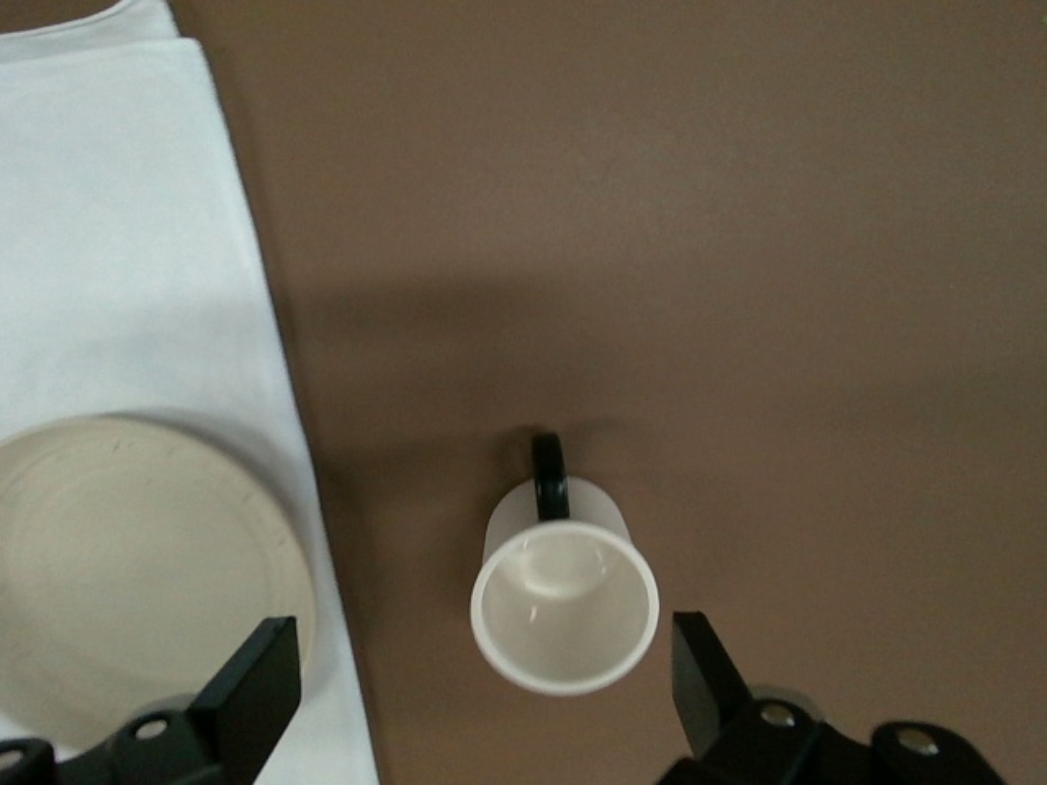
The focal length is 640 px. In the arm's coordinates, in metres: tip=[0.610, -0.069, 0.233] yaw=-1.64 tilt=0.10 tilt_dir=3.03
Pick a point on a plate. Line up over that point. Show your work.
Plate: pixel (148, 551)
Spot straight below the gripper: (507, 413)
Gap right in the image ≈ -0.226 m
Gap up in the image ≈ -0.084 m
Image right, in the arm's axes = (cos(yaw), sin(yaw)) = (cos(-1.64), sin(-1.64)) = (-0.069, -0.998)
Image up, in the arm's axes = (-sin(yaw), cos(yaw)) = (0.998, -0.069)
Move = gap right × image right + gap up × image up = -0.226 × (-0.069, -0.998) + (-0.084) × (0.998, -0.069) = (-0.068, 0.231) m
Goal = tip + move = (0.610, -0.069) + (-0.068, 0.231) = (0.542, 0.162) m
Length of the move = √((-0.068)² + 0.231²) = 0.241 m
Already lined up (within 0.02 m)? 0.241 ≥ 0.02, so no
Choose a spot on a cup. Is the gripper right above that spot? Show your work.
Cup: pixel (565, 592)
Spot straight below the gripper: (507, 413)
Gap right in the image ≈ 0.034 m
Gap up in the image ≈ -0.115 m
Image right, in the arm's axes = (cos(yaw), sin(yaw)) = (cos(-1.64), sin(-1.64)) = (-0.069, -0.998)
Image up, in the arm's axes = (-sin(yaw), cos(yaw)) = (0.998, -0.069)
Move = gap right × image right + gap up × image up = 0.034 × (-0.069, -0.998) + (-0.115) × (0.998, -0.069) = (-0.117, -0.026) m
Goal = tip + move = (0.610, -0.069) + (-0.117, -0.026) = (0.493, -0.095) m
Length of the move = √((-0.117)² + (-0.026)²) = 0.120 m
Lined up (within 0.02 m)? 0.120 ≥ 0.02, so no
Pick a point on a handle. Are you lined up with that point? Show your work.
Handle: pixel (547, 457)
Spot straight below the gripper: (507, 413)
Gap right in the image ≈ 0.022 m
Gap up in the image ≈ -0.017 m
Image right, in the arm's axes = (cos(yaw), sin(yaw)) = (cos(-1.64), sin(-1.64)) = (-0.069, -0.998)
Image up, in the arm's axes = (-sin(yaw), cos(yaw)) = (0.998, -0.069)
Move = gap right × image right + gap up × image up = 0.022 × (-0.069, -0.998) + (-0.017) × (0.998, -0.069) = (-0.018, -0.021) m
Goal = tip + move = (0.610, -0.069) + (-0.018, -0.021) = (0.592, -0.090) m
Length of the move = √((-0.018)² + (-0.021)²) = 0.028 m
Lined up (within 0.02 m)? 0.028 ≥ 0.02, so no
